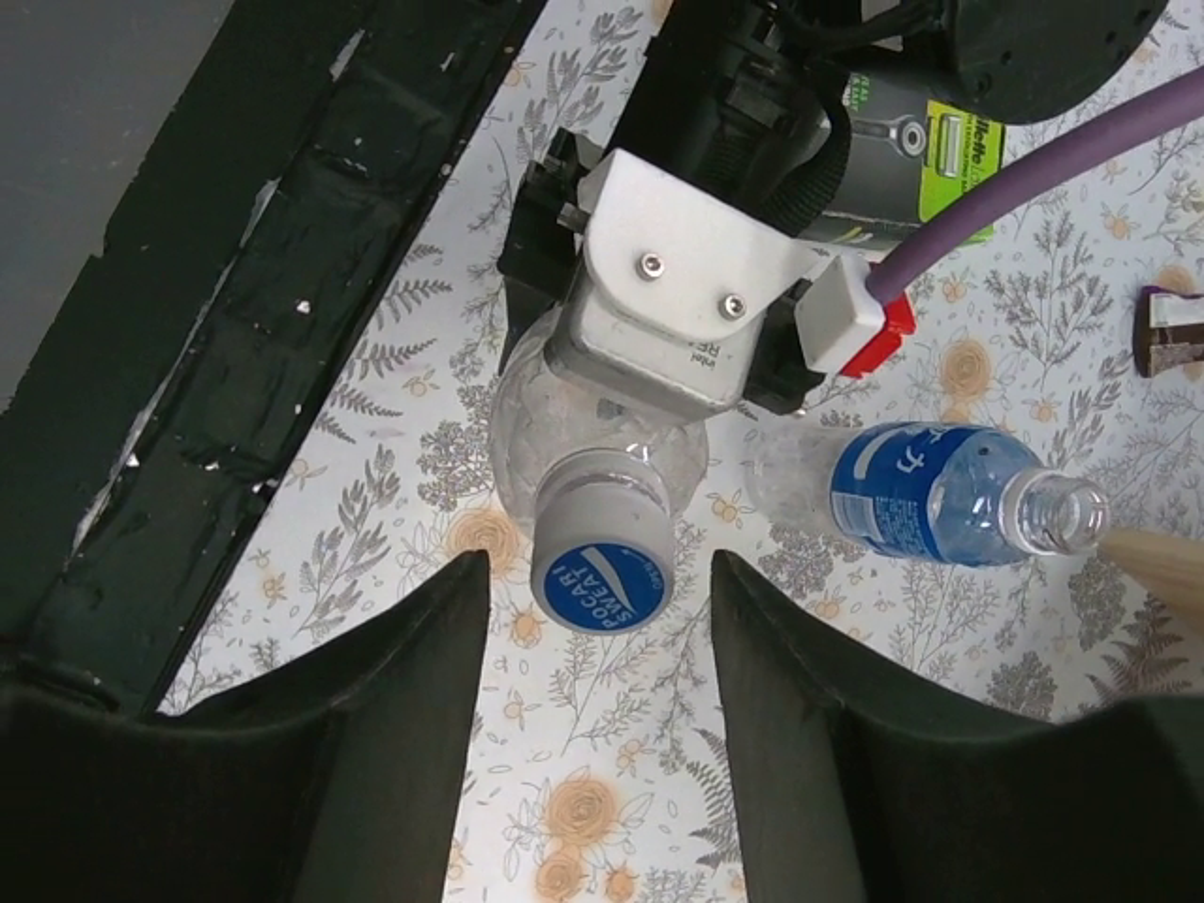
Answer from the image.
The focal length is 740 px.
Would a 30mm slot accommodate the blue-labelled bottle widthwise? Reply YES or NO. NO
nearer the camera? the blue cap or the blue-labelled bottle the blue cap
